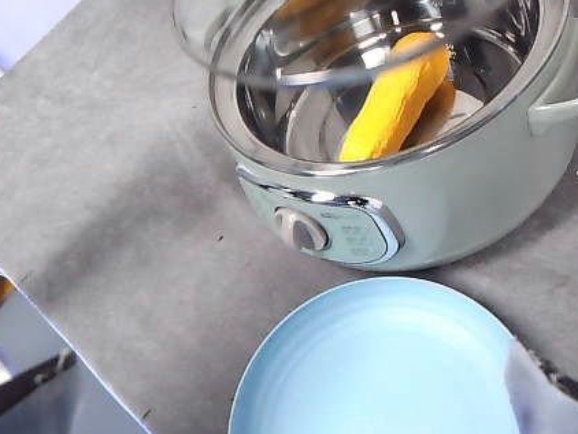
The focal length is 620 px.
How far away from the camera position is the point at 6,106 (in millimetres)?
797

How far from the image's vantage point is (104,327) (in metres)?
0.534

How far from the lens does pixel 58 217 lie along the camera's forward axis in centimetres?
63.9

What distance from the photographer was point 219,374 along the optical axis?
466mm

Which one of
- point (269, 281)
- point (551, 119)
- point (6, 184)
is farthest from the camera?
point (6, 184)

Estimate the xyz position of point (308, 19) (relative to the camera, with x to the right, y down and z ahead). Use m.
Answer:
(0.016, -0.155, 0.495)

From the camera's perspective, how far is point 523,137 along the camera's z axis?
353mm

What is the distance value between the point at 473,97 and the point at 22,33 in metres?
1.278

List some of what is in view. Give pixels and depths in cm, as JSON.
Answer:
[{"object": "yellow corn", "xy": [397, 99], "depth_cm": 43.1}]

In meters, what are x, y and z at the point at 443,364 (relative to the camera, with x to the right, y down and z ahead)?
(0.101, 0.097, 0.398)

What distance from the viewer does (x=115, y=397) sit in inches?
19.23

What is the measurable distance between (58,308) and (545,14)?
0.460 metres

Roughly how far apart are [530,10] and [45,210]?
0.498 metres

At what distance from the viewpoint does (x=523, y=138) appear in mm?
354

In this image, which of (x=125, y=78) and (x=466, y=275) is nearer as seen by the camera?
(x=466, y=275)

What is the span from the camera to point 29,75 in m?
0.818

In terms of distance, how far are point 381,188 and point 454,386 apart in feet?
0.458

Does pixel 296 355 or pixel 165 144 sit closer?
pixel 296 355
